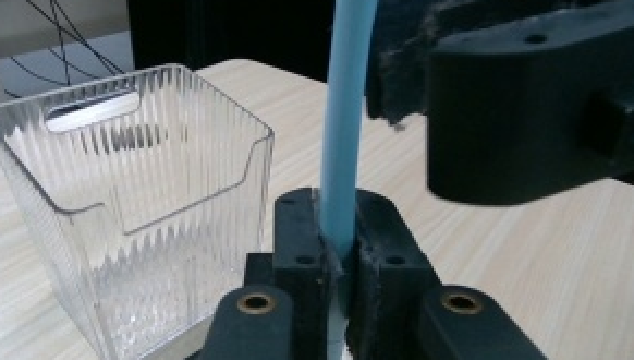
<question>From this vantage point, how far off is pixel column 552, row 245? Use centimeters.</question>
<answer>about 35.3 cm</answer>
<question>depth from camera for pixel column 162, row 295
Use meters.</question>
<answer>about 0.226 m</answer>
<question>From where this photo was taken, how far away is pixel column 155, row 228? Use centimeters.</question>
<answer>about 20.2 cm</answer>
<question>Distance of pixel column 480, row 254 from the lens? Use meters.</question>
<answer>about 0.336 m</answer>
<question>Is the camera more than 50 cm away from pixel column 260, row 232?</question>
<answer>no</answer>
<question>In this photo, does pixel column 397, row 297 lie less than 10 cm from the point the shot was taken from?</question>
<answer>yes</answer>
